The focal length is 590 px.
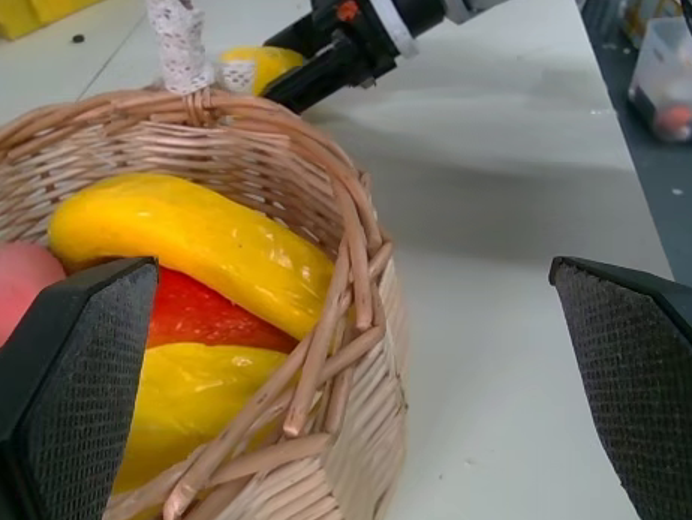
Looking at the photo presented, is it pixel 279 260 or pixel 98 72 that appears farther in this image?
pixel 98 72

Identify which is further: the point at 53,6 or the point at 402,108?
the point at 53,6

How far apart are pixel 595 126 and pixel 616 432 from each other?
360 mm

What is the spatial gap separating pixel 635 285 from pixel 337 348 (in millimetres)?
83

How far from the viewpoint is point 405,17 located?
1.102 ft

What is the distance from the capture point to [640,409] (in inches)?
3.19

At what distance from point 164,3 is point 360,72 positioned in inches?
6.26

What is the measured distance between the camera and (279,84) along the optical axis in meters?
0.354

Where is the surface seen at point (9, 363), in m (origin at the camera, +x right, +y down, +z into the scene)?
(-0.038, 0.012, 0.064)

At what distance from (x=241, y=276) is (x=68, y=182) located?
116 mm

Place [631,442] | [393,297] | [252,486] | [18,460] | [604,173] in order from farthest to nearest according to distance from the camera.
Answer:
[604,173], [393,297], [252,486], [631,442], [18,460]

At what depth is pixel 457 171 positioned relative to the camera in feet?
1.195

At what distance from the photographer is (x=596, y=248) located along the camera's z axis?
0.322 m

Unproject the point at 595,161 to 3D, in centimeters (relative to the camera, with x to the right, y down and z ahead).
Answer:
(15.4, -6.2, 37.6)

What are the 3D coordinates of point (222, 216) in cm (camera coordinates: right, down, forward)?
(-4.6, -1.6, 21.7)

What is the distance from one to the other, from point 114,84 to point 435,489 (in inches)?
15.64

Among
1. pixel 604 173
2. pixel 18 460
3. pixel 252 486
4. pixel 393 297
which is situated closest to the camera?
pixel 18 460

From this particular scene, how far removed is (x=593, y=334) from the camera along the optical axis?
0.094m

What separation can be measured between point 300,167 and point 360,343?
98mm

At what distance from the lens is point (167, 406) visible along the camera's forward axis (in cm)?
18.0

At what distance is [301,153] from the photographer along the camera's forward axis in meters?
0.227

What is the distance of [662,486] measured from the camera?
0.251ft
